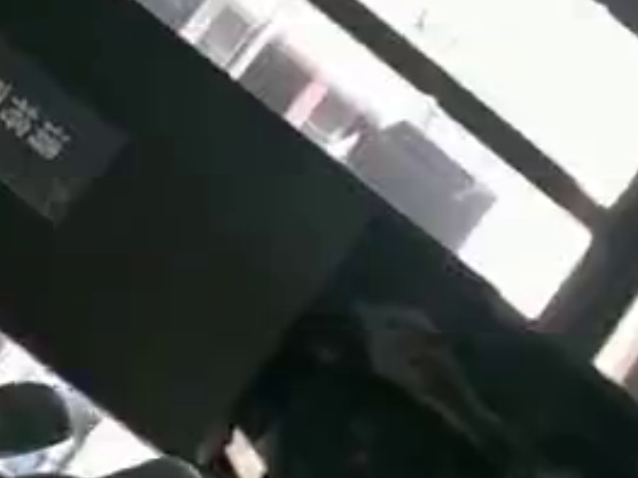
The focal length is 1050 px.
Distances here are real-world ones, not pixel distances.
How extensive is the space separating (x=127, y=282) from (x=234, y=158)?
0.234ft

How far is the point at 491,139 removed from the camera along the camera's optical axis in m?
3.19

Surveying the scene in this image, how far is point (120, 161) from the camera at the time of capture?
44.9 centimetres

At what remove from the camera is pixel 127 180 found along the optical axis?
1.475 feet

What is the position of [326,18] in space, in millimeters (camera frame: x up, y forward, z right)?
(651, 3157, 9)

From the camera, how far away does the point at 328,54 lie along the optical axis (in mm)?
3147

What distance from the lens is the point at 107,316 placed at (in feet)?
1.46

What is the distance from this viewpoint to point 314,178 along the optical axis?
46.8 centimetres

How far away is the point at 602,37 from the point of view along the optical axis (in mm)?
3292

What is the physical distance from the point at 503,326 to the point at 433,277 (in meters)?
0.04

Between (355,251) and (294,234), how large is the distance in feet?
0.09

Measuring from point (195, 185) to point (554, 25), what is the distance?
297.7 cm

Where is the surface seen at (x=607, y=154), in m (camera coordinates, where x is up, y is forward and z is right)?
(0.247, 3.245, 0.825)

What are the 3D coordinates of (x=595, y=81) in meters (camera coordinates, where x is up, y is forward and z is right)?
(0.464, 3.273, 0.797)

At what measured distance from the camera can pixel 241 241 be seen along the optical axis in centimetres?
46.0

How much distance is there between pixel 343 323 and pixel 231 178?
0.265 ft

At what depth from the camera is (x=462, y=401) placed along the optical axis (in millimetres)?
481

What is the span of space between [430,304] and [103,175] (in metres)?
0.15
